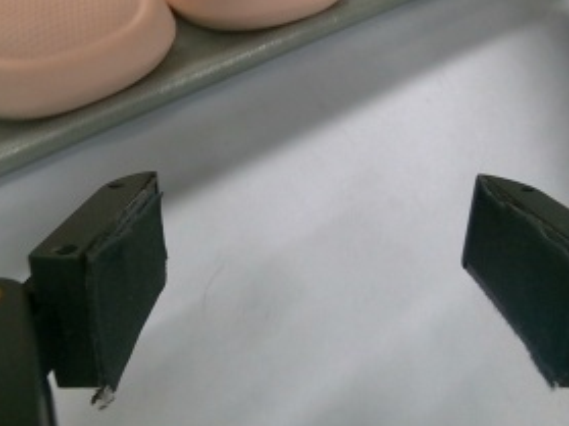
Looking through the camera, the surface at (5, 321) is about 6.4 centimetres away.
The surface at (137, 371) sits 12.9 centimetres from the camera.
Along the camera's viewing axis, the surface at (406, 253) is 15.7 centimetres out.
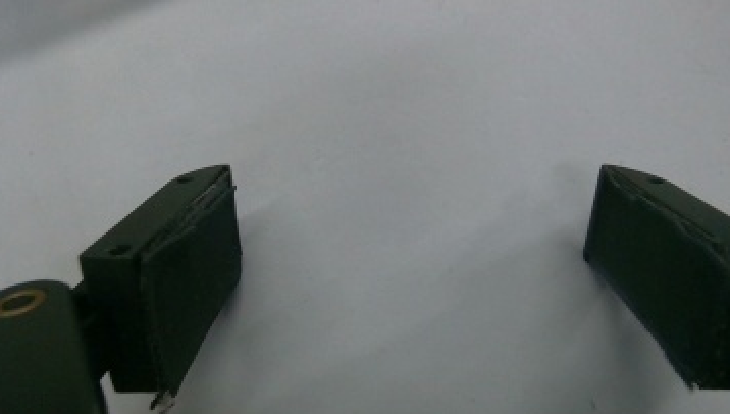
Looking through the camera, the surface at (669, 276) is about 6.7 centimetres away.
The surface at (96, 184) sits 11.4 centimetres from the camera.
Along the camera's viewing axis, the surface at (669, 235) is 6.6 centimetres out.
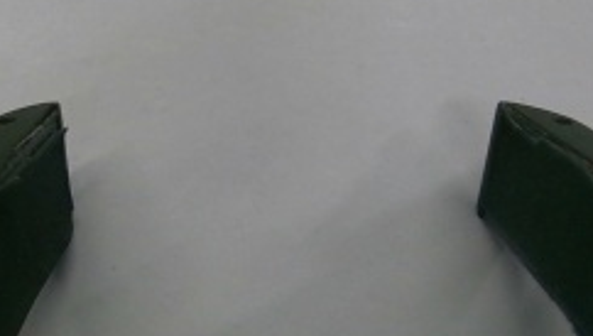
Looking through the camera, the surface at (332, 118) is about 11.4 centimetres away.
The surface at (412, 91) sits 11.9 centimetres from the camera.
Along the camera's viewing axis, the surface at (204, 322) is 9.6 centimetres out.
